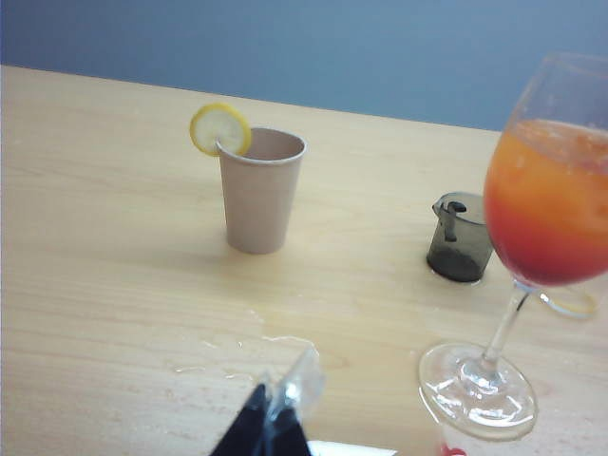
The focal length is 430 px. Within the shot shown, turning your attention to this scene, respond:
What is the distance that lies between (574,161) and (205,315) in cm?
24.1

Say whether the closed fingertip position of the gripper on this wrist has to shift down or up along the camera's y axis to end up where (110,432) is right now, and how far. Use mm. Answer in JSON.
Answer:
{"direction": "down", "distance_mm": 69}

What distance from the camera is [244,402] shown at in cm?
25.1

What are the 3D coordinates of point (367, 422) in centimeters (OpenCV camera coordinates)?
(3.2, 11.1, 24.9)

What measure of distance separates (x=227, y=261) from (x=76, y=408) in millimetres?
156

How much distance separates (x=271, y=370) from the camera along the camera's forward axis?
10.72 inches

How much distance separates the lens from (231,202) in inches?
13.70

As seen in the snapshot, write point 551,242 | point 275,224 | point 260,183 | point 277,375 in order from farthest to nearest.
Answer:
point 275,224 > point 260,183 > point 277,375 > point 551,242

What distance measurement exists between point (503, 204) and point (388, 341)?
144 millimetres

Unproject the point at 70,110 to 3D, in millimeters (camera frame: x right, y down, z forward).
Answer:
(-345, -170, 621)

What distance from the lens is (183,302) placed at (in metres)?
0.32

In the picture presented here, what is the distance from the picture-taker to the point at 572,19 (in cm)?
66.8

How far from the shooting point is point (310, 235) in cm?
41.2

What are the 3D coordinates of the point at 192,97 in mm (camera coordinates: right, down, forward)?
(-205, -226, 741)

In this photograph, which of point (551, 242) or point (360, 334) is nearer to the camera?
point (551, 242)

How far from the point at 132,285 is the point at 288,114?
0.47 meters

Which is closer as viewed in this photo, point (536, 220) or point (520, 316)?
point (536, 220)

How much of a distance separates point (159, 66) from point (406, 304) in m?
0.63

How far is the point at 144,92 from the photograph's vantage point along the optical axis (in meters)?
0.73

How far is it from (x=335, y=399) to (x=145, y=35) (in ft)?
2.29

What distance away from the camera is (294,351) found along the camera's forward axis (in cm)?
28.8

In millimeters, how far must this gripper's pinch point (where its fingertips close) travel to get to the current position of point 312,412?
170

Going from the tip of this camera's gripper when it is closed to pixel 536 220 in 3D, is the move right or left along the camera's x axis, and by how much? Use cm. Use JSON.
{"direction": "right", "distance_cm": 10.6}

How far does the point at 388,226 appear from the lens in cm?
44.3

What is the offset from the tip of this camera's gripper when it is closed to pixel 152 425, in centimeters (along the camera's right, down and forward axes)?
(-7.7, 6.8, 13.9)

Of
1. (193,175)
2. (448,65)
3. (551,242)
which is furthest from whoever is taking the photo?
(448,65)

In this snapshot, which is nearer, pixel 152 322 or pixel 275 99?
pixel 152 322
